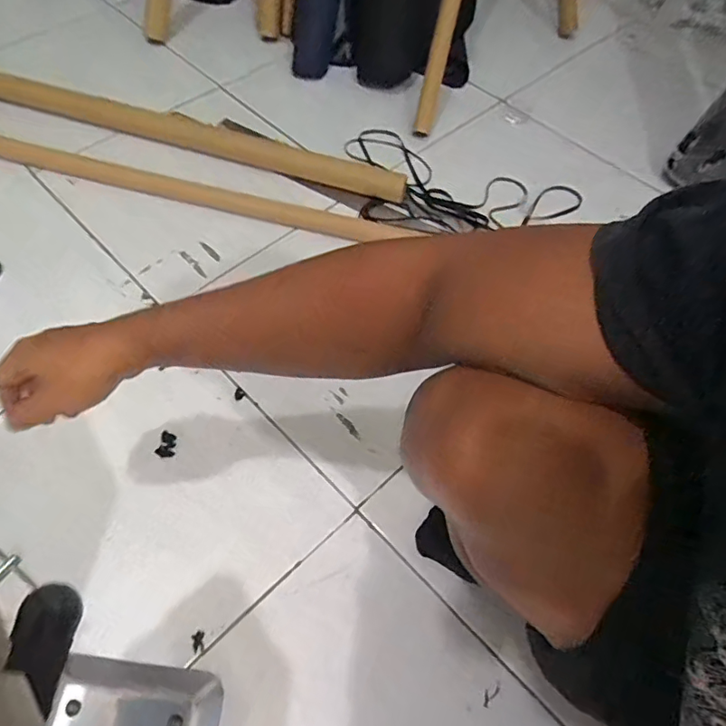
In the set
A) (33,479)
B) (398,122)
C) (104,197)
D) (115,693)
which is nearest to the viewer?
(115,693)

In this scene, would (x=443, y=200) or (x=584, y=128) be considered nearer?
(x=443, y=200)

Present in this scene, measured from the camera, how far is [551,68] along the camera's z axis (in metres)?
1.26

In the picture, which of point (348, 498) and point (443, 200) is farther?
point (443, 200)

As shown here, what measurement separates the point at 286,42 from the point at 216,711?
1185 mm

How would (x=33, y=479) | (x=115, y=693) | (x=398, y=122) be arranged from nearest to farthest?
(x=115, y=693) → (x=33, y=479) → (x=398, y=122)

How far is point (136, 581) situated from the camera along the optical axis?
53.7 centimetres

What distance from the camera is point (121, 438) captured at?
63.8cm

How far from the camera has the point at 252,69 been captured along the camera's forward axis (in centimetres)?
119.2

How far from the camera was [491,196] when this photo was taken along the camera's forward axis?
92.2 cm

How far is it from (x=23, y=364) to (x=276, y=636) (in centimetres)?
37.3

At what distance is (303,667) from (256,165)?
766 millimetres

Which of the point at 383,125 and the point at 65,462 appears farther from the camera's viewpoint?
the point at 383,125

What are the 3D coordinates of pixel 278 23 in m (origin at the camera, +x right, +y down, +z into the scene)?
(-0.175, -0.682, 1.079)

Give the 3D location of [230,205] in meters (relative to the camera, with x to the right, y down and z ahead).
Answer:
(-0.219, -0.252, 0.845)

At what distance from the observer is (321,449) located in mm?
652

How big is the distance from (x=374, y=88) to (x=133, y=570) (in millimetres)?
1023

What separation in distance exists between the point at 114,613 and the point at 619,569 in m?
0.50

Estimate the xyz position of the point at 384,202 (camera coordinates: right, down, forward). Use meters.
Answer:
(0.033, -0.269, 0.905)

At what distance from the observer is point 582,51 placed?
4.075 feet

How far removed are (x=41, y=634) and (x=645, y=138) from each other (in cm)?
136.6

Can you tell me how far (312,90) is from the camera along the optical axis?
118.8 centimetres

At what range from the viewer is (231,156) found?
0.89m
